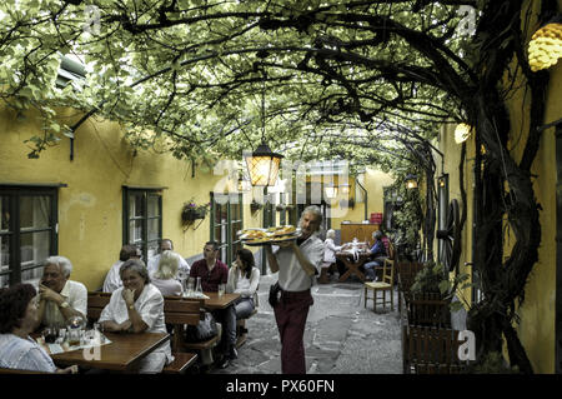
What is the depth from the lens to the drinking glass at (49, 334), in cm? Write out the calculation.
Edges: (42, 334), (59, 334)
Physical size across the line of sight ≈ 13.4 cm
Apparent size = 59 - 42 = 17 px
Focal length ≈ 410 px
Distance = focal length * physical size / apparent size = 410 * 13.4 / 17 = 323.2 cm
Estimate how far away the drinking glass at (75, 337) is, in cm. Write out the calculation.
Edges: (74, 328), (74, 345)
Physical size across the line of sight ≈ 13.9 cm
Apparent size = 345 - 328 = 17 px
Distance = focal length * physical size / apparent size = 410 * 13.9 / 17 = 335.2 cm
